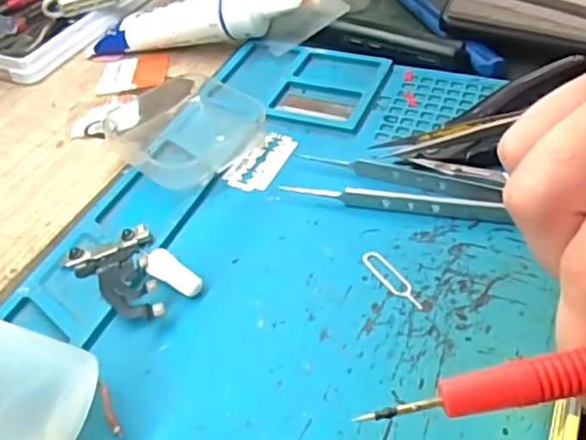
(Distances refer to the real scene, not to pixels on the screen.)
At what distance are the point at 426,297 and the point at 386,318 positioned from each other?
0.059 feet

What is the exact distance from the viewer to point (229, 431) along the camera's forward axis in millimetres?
194

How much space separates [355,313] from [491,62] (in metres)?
0.17

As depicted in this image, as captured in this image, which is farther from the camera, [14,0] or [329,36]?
[14,0]

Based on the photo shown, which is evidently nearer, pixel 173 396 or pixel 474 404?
pixel 474 404

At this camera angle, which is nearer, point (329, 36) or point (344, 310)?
point (344, 310)

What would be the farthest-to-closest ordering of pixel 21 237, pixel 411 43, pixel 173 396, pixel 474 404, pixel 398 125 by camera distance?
pixel 411 43, pixel 398 125, pixel 21 237, pixel 173 396, pixel 474 404

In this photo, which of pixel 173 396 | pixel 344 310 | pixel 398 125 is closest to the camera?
pixel 173 396

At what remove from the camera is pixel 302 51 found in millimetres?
356

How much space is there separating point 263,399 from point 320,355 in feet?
0.08

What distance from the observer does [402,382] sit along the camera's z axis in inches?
8.02

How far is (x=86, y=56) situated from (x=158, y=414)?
0.854ft

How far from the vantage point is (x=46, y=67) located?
366 millimetres

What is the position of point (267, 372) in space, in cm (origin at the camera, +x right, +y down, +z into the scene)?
(-0.9, 5.1, 20.8)

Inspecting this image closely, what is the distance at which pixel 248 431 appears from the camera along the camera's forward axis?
19.4cm

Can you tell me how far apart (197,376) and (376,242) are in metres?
0.09

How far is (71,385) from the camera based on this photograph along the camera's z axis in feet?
0.60

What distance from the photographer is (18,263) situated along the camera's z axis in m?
0.26

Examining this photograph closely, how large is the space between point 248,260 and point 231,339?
37mm

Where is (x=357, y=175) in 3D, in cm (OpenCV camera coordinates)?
(2.9, -2.0, 27.7)

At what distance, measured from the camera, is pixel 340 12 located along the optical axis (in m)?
0.36

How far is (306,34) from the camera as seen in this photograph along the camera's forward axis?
0.36 meters

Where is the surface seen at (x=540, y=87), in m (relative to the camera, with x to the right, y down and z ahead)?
(0.122, -0.066, 0.308)
